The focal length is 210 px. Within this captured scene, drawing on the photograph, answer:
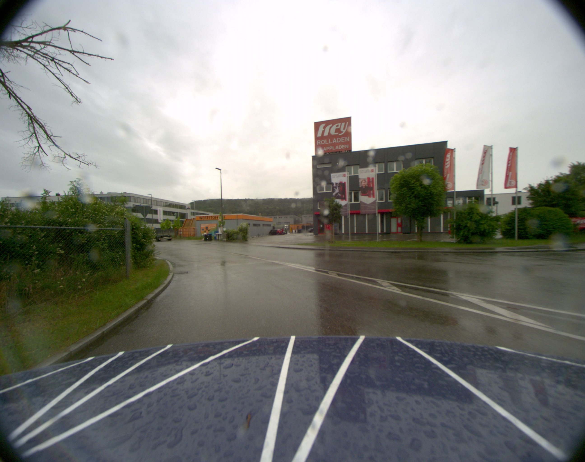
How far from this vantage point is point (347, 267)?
8625 millimetres

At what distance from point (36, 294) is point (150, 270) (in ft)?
15.4

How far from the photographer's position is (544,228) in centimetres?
1572

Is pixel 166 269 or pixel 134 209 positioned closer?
pixel 166 269

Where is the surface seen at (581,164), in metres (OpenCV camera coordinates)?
(47.21, -11.25, 33.69)

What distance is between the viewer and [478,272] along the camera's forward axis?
6904 mm

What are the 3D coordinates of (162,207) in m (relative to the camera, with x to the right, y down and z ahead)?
(-44.96, -8.79, 70.36)

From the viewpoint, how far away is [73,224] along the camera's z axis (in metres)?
5.87

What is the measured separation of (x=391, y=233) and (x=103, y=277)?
30137 millimetres

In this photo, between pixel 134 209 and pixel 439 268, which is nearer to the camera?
pixel 439 268

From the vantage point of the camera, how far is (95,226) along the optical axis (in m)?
6.68

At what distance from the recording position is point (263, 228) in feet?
168

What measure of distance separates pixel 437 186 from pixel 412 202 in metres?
1.81

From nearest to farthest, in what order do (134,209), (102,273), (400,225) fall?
1. (102,273)
2. (134,209)
3. (400,225)

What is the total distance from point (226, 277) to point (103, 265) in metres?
3.65

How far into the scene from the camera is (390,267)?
842 cm

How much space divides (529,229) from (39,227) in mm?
26979

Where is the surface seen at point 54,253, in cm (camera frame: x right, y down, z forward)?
(-558, 46, 479)

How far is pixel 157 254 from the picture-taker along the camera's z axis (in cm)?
1004

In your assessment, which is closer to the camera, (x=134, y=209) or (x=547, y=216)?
(x=134, y=209)

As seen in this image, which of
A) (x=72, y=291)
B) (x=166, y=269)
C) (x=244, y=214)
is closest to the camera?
(x=72, y=291)

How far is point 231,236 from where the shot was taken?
29029mm

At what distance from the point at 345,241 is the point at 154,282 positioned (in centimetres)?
1595
